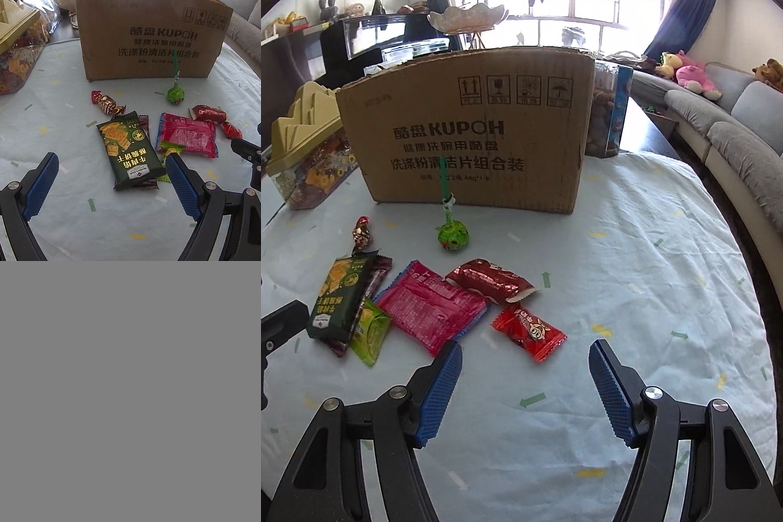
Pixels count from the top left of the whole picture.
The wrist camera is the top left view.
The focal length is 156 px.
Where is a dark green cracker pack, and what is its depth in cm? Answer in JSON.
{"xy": [130, 148], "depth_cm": 15.7}
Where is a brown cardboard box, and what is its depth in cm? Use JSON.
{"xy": [152, 32], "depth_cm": 18.4}
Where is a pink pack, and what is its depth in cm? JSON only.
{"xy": [187, 135], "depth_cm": 16.9}
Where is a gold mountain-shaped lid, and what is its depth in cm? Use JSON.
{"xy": [3, 47], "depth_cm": 18.1}
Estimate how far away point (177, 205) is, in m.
0.13
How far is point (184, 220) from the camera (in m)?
0.12
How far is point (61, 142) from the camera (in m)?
0.18
